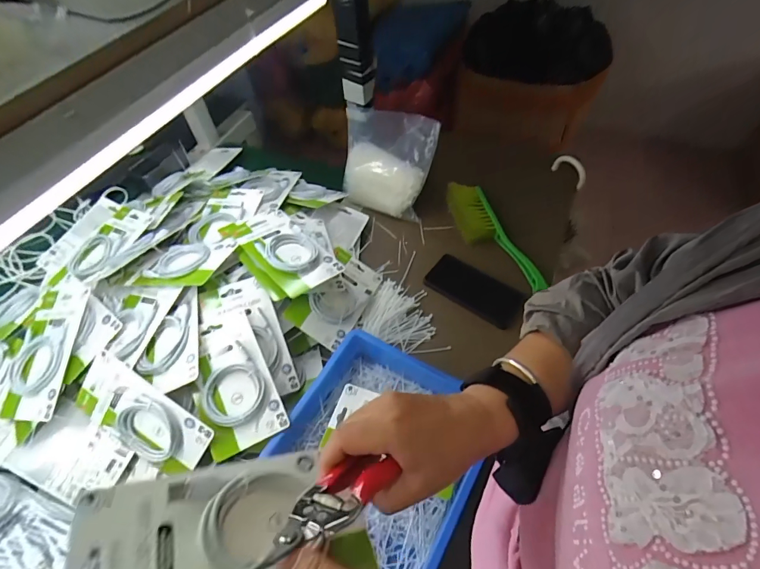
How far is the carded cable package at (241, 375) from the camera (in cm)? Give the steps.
Edges: (205, 328), (254, 445)
True size across the line of sight: about 16.9 cm
Size in the image = sqrt((254 - 205)^2 + (445 - 328)^2) = 127 px
Focal length: about 400 px
Depth = focal length * true size / size in the image = 400 * 16.9 / 127 = 53.2 cm
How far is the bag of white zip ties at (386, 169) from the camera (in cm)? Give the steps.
Edges: (391, 111), (392, 216)
True size across the line of sight: about 20.9 cm
Size in the image = sqrt((392 - 391)^2 + (216 - 111)^2) = 105 px
Depth = focal length * true size / size in the image = 400 * 20.9 / 105 = 79.6 cm
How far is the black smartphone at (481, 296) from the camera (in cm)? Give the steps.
Edges: (434, 265), (518, 315)
True size across the line of sight: about 17.3 cm
Size in the image = sqrt((518 - 434)^2 + (315 - 265)^2) = 98 px
Depth = focal length * true size / size in the image = 400 * 17.3 / 98 = 70.6 cm
